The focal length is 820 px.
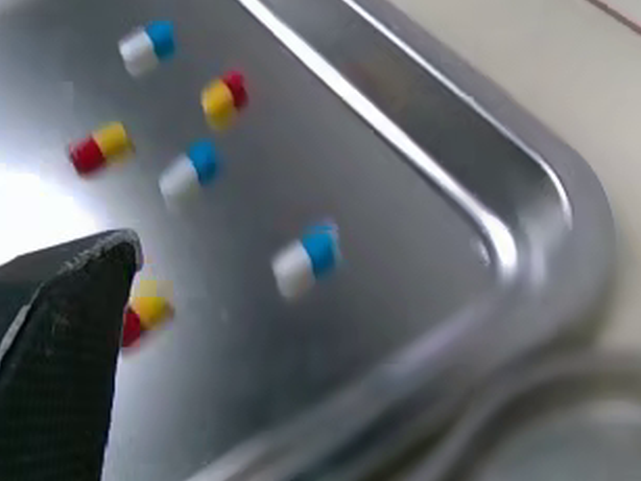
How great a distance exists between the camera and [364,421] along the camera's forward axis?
0.19m

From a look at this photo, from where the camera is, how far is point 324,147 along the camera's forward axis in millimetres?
281

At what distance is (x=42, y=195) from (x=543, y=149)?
0.17m

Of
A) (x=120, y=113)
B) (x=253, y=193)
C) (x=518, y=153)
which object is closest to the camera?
(x=518, y=153)

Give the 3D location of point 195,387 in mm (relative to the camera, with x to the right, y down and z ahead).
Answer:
(-35, 41, 230)

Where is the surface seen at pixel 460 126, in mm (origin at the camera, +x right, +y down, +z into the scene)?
(45, -37, 259)

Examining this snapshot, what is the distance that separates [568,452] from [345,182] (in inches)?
4.41

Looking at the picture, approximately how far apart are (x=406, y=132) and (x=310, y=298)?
71mm

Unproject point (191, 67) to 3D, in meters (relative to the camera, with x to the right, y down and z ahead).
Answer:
(-0.050, -0.067, 0.314)

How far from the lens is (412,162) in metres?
0.27

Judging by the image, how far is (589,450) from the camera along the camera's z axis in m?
0.20

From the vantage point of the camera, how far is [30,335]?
0.07m

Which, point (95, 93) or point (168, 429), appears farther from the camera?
point (95, 93)

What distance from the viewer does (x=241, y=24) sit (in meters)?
0.33

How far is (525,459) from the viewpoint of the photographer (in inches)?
7.91

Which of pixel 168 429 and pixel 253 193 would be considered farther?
pixel 253 193

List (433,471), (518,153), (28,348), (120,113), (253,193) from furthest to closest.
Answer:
1. (120,113)
2. (253,193)
3. (518,153)
4. (433,471)
5. (28,348)

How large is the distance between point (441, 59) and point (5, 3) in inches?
7.92

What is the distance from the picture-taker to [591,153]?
264 mm

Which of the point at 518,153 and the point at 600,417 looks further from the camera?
the point at 518,153

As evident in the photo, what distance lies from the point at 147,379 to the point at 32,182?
9.3cm

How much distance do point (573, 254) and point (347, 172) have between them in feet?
0.28

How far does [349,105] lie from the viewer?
292mm
